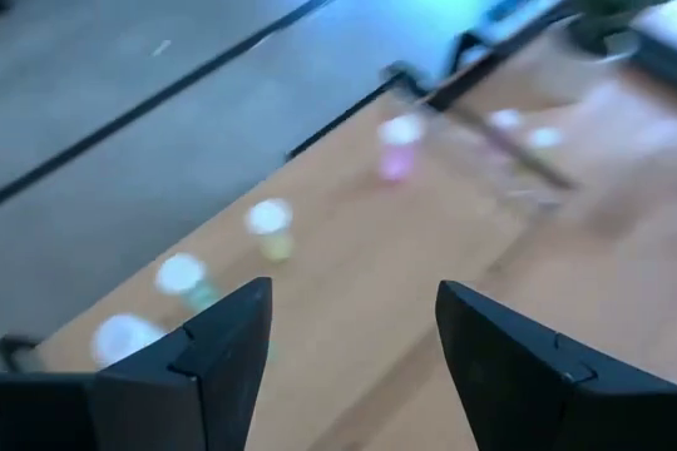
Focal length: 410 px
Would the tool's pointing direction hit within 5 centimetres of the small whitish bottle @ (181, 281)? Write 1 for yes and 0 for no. 0
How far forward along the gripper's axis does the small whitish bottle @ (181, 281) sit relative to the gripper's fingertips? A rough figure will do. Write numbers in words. fifteen centimetres
